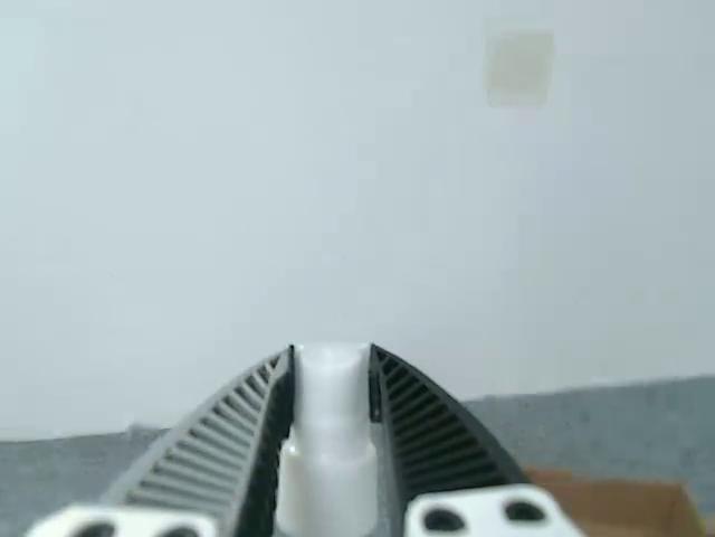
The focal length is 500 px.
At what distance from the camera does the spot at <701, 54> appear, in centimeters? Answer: 55.1 cm.
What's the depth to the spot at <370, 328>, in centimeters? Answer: 67.9 cm.
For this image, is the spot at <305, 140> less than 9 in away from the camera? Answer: No.
